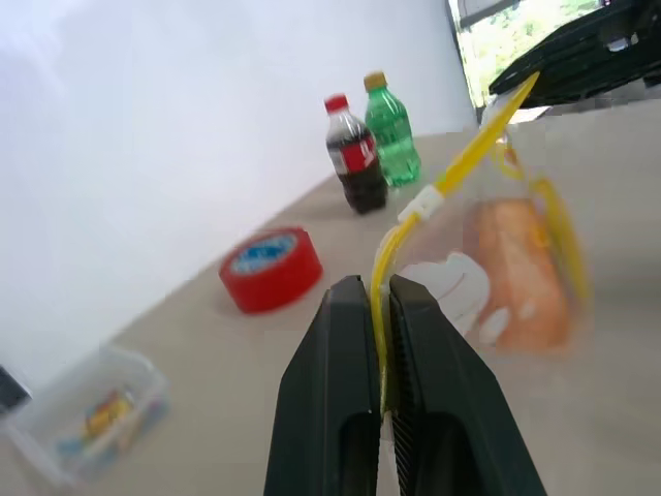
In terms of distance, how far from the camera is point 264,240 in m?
0.506

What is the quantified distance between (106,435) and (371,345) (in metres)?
0.359

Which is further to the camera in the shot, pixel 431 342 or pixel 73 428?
pixel 73 428

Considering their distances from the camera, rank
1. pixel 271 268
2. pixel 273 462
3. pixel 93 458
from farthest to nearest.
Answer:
pixel 271 268 > pixel 93 458 > pixel 273 462

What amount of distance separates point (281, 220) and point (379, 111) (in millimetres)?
236

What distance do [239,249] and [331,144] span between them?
0.181 metres

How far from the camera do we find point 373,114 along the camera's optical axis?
564mm

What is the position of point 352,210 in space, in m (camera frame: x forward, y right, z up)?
(0.601, 0.032, 0.061)

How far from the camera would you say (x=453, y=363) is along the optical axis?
66 millimetres

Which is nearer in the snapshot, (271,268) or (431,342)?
(431,342)

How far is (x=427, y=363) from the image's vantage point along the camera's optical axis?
65 mm

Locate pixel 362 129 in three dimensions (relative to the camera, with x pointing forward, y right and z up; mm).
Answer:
(529, 41, 159)

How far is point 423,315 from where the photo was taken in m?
0.074

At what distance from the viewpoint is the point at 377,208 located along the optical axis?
57.4cm

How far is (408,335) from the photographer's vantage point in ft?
0.230

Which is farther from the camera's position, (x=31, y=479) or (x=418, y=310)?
(x=31, y=479)

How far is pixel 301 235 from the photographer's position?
47.9 cm

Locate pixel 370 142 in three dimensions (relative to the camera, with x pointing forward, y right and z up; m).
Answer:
(0.534, 0.052, 0.144)

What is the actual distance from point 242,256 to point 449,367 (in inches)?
17.33

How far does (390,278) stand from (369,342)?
2.3 cm

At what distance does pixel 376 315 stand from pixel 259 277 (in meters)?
0.364

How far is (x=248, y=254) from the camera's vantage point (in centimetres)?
48.8

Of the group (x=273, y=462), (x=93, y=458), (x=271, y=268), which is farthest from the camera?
(x=271, y=268)
